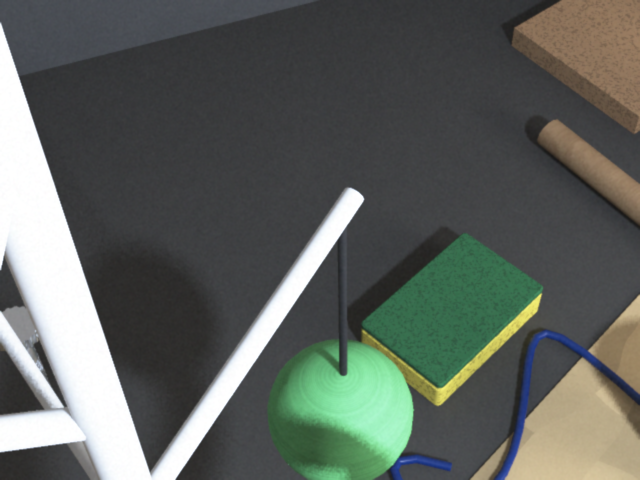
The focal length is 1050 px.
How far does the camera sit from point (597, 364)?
724mm

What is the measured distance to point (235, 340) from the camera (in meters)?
0.75

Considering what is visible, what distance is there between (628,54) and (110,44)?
0.46 m

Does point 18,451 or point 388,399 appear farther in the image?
point 18,451

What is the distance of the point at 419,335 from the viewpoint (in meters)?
0.72

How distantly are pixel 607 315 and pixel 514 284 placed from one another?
0.08m

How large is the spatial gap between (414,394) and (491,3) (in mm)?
428

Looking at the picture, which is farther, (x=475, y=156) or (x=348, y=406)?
(x=475, y=156)

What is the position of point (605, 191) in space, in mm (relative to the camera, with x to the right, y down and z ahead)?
(221, -37, 809)

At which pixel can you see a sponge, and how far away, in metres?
(452, 316), 0.725 metres

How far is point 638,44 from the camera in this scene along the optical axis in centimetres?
90.6

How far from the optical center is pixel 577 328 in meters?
0.75

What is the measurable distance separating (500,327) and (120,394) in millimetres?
479

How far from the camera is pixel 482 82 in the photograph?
91.3 centimetres

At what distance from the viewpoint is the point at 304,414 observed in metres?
0.45

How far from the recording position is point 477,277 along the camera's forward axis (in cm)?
74.5

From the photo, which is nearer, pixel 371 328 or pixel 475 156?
pixel 371 328

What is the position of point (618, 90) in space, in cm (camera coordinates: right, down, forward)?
(24.8, -12.4, 87.1)
